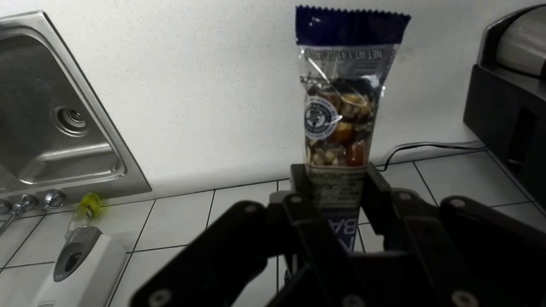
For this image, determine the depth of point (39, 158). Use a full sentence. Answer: The camera sees point (39, 158) at a depth of 1.041 meters.
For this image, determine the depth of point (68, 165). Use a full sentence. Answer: The camera sees point (68, 165) at a depth of 1.022 meters.
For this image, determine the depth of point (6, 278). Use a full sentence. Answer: The camera sees point (6, 278) at a depth of 0.874 meters.
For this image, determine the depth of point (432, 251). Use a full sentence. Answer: The camera sees point (432, 251) at a depth of 0.086 meters.
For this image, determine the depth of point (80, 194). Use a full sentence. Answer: The camera sees point (80, 194) at a depth of 1.000 meters.
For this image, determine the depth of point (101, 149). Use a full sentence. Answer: The camera sees point (101, 149) at a depth of 1.019 meters.
